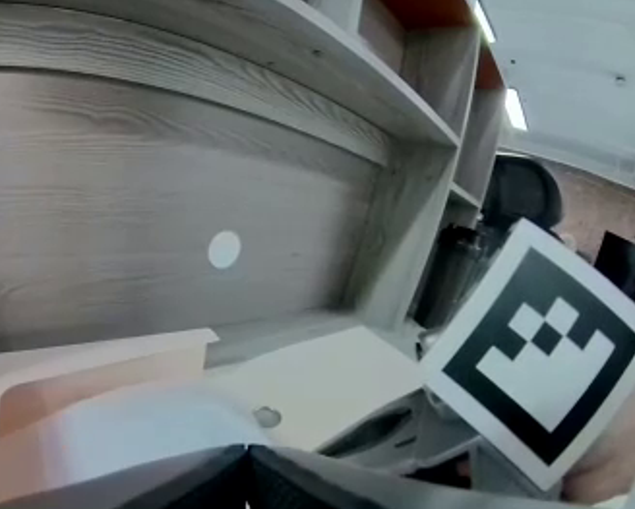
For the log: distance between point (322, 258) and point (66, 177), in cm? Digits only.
39
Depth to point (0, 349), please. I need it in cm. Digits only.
17
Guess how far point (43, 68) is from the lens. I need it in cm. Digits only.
16
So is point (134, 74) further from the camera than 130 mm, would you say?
Yep.
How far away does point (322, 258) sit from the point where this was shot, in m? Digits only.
0.51
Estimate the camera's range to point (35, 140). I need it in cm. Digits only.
17
